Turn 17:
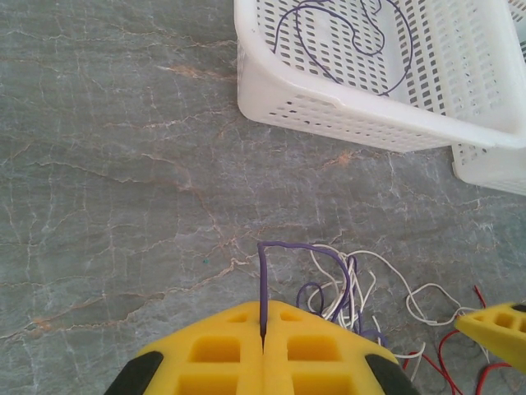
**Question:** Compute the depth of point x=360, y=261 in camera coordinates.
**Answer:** 28.9 centimetres

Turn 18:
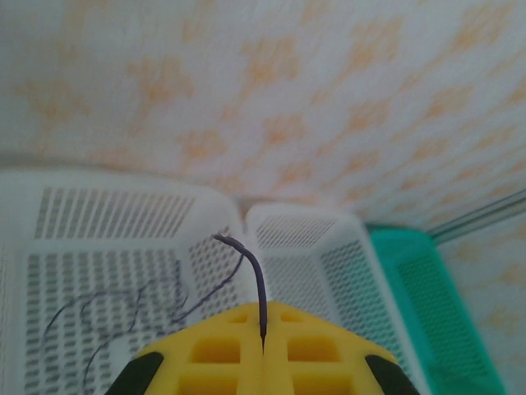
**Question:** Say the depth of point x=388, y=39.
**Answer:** 27.7 centimetres

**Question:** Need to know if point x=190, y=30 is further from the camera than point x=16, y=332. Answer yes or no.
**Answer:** no

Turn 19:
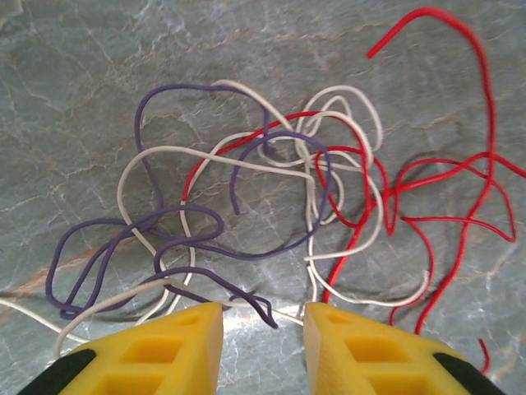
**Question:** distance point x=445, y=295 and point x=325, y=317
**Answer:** 13.8 centimetres

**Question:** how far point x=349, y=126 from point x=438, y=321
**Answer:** 12.2 centimetres

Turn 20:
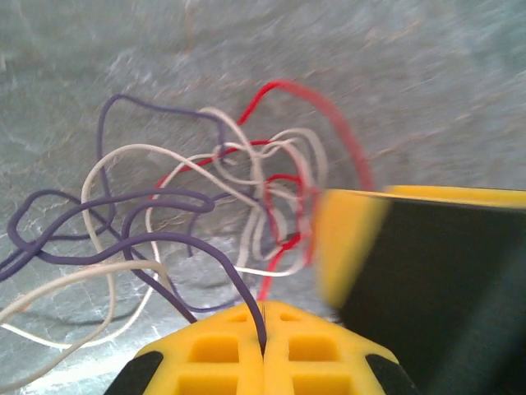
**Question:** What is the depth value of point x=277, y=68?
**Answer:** 17.3 centimetres

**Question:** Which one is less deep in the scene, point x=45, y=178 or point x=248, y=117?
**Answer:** point x=45, y=178

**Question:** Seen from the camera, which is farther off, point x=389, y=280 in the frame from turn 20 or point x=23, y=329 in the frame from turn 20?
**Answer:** point x=23, y=329 in the frame from turn 20

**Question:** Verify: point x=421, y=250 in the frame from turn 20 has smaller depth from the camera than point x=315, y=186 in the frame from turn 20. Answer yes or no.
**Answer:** yes

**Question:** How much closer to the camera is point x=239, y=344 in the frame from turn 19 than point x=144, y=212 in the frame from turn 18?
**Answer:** 24.0 centimetres

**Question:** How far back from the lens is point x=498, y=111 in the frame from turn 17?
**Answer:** 28.1 centimetres

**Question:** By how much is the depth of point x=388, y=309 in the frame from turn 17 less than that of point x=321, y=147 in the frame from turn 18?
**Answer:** 11.5 centimetres

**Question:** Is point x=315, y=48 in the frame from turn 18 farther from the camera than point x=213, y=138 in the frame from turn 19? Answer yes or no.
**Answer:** yes

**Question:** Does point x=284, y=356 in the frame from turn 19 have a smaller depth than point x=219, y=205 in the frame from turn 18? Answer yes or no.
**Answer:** yes

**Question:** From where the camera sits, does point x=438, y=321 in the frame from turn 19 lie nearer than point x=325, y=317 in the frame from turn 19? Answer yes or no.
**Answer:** no

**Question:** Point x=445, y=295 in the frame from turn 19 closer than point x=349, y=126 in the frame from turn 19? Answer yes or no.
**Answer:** no

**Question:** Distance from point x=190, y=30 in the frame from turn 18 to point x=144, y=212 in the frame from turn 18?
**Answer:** 22.4 centimetres

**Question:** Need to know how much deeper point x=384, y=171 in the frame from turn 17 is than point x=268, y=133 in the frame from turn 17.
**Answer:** 4.5 centimetres

